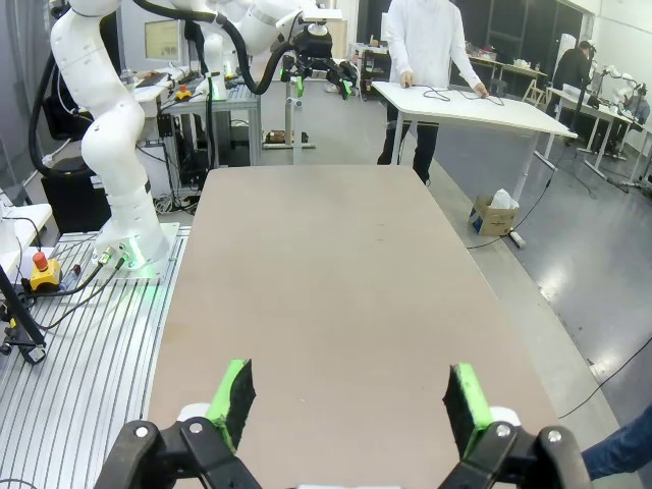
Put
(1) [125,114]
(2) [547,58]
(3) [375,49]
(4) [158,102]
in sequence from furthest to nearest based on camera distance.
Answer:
(2) [547,58], (3) [375,49], (4) [158,102], (1) [125,114]

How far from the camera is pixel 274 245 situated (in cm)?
74.8

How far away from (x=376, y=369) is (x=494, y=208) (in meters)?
2.16

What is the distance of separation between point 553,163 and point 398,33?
306.5 cm

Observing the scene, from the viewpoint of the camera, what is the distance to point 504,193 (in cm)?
240.3

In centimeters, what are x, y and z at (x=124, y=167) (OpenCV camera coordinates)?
(-44.2, -19.8, 70.4)

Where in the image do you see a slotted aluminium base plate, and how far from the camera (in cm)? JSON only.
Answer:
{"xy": [76, 337], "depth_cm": 68.5}

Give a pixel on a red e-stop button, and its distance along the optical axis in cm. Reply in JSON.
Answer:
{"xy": [41, 267], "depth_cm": 75.6}

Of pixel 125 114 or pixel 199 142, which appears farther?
pixel 199 142

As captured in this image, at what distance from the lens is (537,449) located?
76 millimetres

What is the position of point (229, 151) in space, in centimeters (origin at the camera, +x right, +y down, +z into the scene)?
(-74.6, -82.7, 270.0)

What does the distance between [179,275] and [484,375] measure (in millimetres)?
570

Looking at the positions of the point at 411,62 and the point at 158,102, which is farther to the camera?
the point at 158,102

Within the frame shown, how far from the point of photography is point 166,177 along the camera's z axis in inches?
97.14

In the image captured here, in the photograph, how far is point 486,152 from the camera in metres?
3.71

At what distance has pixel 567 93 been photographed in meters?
3.26

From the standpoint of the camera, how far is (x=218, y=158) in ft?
8.48

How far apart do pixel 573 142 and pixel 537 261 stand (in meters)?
3.93

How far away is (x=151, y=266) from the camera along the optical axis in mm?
874
